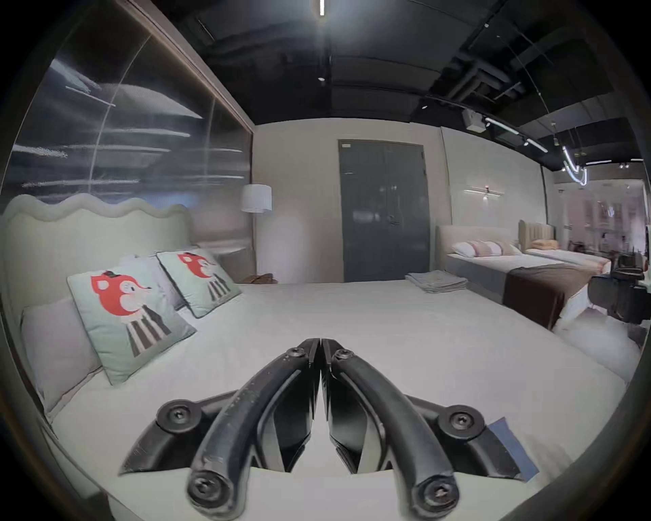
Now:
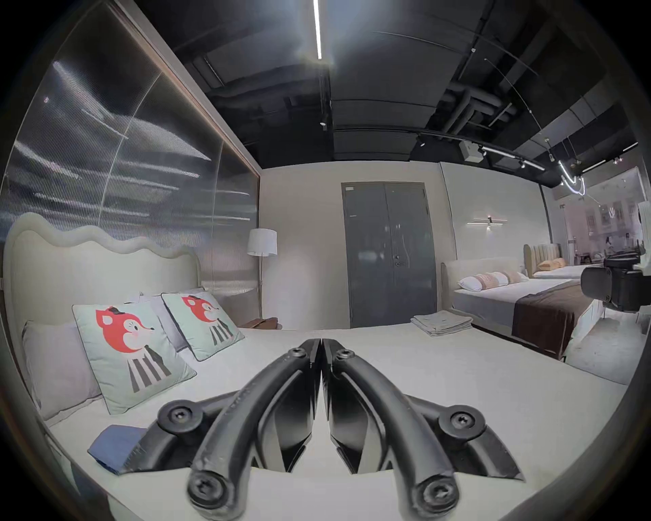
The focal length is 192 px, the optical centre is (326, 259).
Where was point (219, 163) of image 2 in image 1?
[210, 121]
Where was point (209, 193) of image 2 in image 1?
[201, 152]
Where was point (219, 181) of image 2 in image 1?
[211, 139]
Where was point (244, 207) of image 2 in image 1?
[237, 165]
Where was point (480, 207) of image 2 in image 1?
[479, 176]
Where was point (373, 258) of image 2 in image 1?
[367, 218]
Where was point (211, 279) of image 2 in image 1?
[204, 237]
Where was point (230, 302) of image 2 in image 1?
[225, 260]
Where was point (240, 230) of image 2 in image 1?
[233, 185]
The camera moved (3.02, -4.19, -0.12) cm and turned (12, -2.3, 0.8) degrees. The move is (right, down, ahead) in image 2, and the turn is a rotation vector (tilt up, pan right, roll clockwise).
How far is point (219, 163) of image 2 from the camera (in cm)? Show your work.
Match in image 1: (210, 121)
Lens distortion: too large to triangulate
Estimated depth: about 182.8 cm
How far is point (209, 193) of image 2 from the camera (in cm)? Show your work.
Match in image 1: (201, 152)
Lens distortion: too large to triangulate
Estimated depth: about 168.0 cm
